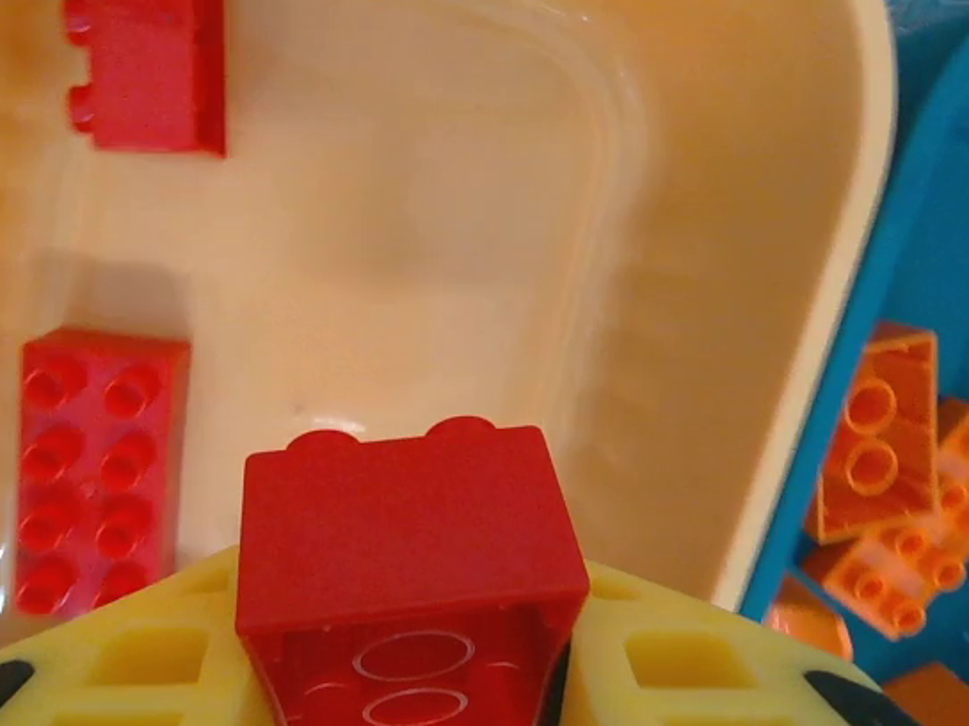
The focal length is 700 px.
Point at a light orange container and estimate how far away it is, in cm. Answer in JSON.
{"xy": [550, 178], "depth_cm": 16.7}
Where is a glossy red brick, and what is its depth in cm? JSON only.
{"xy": [148, 16], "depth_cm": 12.6}
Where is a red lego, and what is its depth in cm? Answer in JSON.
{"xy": [411, 586], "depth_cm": 6.3}
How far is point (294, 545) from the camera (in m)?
0.067
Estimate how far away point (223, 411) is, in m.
0.170
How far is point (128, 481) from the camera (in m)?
0.152
